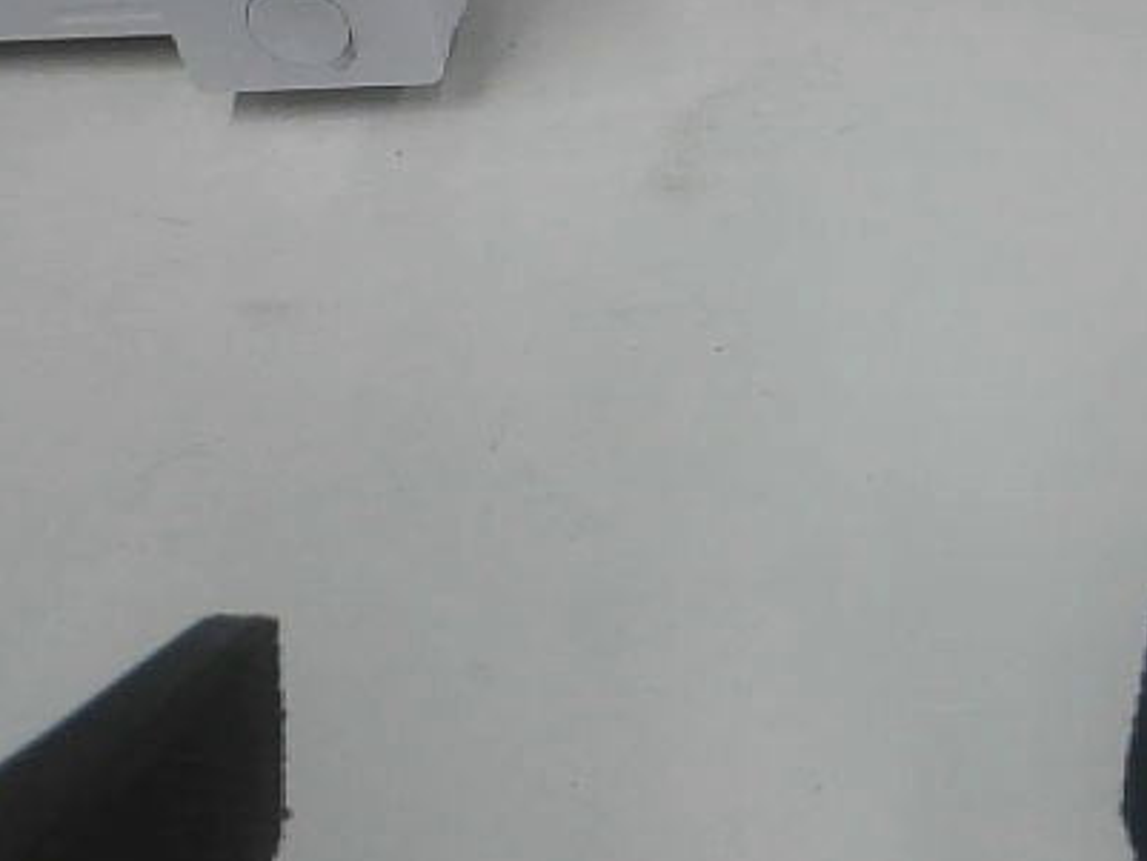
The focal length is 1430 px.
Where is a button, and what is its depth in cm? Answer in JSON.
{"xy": [296, 21], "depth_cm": 49.9}
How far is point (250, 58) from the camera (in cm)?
51.3
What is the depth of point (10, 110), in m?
0.56
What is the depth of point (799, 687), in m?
0.38
